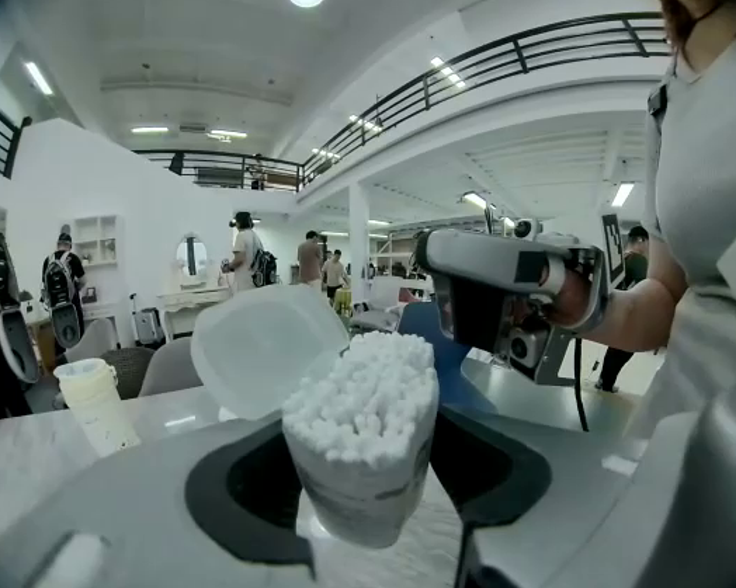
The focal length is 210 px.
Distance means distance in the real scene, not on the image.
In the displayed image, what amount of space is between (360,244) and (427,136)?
1847 mm

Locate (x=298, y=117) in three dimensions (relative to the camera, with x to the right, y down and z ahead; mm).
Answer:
(-2074, -5336, 5187)

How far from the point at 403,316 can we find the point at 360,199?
110.77 inches

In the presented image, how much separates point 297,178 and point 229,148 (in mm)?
3985

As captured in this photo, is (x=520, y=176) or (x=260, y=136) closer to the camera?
(x=520, y=176)

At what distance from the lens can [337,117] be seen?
528.9cm

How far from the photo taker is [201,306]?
102.74 inches

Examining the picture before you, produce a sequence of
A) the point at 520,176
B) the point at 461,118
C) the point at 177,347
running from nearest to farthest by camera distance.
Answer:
the point at 177,347 → the point at 461,118 → the point at 520,176

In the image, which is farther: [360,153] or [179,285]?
[360,153]

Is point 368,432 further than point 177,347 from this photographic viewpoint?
No

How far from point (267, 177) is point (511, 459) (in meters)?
6.06

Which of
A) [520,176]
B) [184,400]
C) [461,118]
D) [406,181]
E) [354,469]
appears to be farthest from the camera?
[406,181]

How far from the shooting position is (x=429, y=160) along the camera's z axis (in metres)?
2.49

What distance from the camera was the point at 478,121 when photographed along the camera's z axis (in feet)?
5.54

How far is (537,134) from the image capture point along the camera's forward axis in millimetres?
1458

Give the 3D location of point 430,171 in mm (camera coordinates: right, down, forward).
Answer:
(1050, -2077, 3259)

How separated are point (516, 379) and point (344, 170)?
3.96m

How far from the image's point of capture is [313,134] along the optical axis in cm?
596.2

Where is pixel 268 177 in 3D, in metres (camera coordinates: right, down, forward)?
(-2.459, -2.928, 4.678)

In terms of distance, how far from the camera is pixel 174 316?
2.42 meters

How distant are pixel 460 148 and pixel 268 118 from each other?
6283 millimetres

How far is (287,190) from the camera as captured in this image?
16.389 ft

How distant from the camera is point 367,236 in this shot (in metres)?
3.46
